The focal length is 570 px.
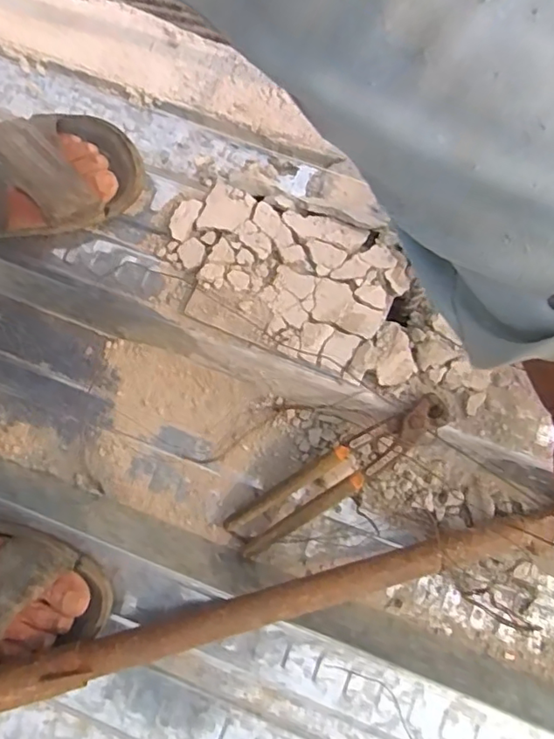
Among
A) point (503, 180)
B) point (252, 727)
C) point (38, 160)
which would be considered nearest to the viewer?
point (503, 180)

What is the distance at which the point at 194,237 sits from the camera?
0.52 meters

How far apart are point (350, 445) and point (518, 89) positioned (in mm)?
388

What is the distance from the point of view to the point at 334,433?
1.781 feet

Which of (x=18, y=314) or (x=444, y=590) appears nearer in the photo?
(x=444, y=590)

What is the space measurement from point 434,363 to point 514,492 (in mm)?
154

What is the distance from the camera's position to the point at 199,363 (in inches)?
21.77

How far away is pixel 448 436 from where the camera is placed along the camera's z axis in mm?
502

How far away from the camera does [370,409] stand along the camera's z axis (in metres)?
0.50

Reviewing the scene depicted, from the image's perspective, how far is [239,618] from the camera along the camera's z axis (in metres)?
0.45

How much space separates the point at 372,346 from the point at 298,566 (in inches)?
8.57

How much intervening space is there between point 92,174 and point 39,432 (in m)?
0.25

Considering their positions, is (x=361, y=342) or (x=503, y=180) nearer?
(x=503, y=180)

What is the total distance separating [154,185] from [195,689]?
17.70 inches

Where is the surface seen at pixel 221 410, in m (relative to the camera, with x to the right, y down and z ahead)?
(-0.054, 0.041, 0.555)

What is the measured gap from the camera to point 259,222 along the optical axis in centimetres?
51.9

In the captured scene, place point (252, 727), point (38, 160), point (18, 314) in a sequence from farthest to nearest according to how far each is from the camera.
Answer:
point (18, 314)
point (38, 160)
point (252, 727)

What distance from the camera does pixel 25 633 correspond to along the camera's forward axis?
0.45 m

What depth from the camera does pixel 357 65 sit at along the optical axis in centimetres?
15.5

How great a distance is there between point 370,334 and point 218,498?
212 millimetres

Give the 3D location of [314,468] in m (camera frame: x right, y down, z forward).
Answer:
(0.033, 0.089, 0.507)

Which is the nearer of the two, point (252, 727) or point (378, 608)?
point (252, 727)

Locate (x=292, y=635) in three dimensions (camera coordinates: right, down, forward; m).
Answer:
(0.013, 0.222, 0.474)
